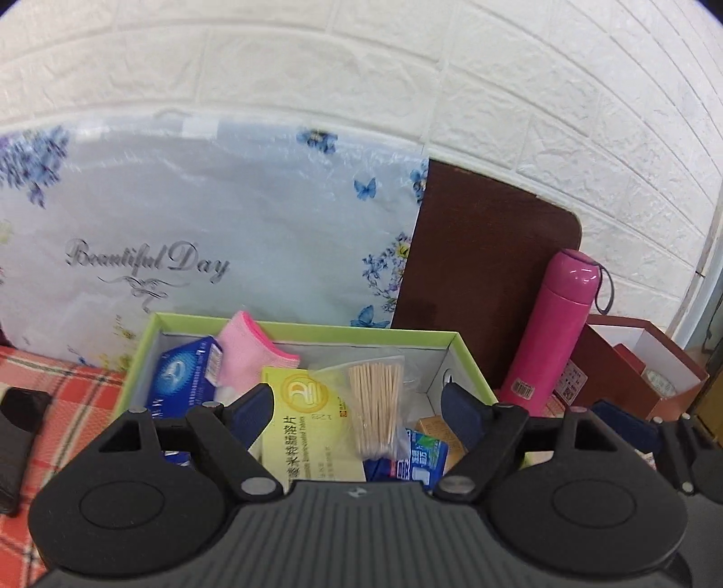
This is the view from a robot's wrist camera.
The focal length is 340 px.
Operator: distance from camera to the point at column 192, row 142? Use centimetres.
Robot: 21.1 centimetres
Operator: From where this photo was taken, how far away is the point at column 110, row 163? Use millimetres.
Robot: 200 millimetres
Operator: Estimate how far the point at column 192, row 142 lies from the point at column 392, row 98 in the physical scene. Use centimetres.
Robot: 16.4 centimetres
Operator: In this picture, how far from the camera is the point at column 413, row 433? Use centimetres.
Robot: 24.2 centimetres
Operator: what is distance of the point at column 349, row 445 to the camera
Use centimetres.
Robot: 21.1 centimetres
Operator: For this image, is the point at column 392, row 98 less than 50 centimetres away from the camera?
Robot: yes
